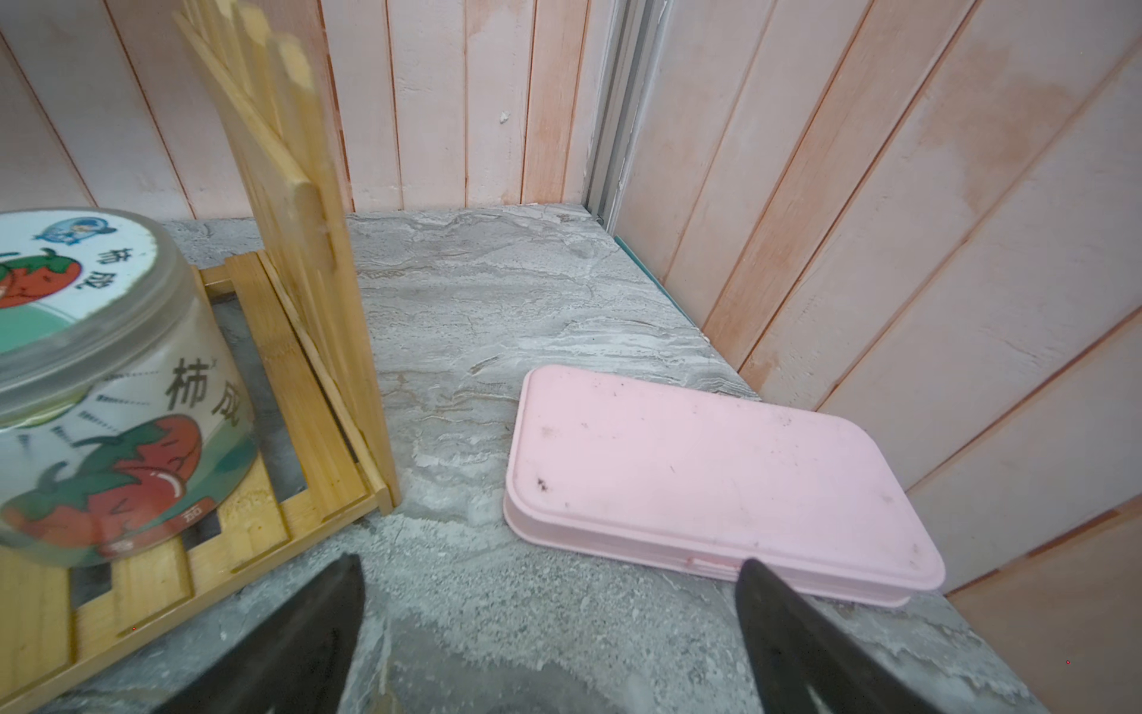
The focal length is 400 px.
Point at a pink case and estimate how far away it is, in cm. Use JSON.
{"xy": [711, 476], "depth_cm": 20.0}
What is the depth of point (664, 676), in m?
0.16
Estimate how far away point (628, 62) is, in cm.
41.1
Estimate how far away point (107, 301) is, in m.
0.11
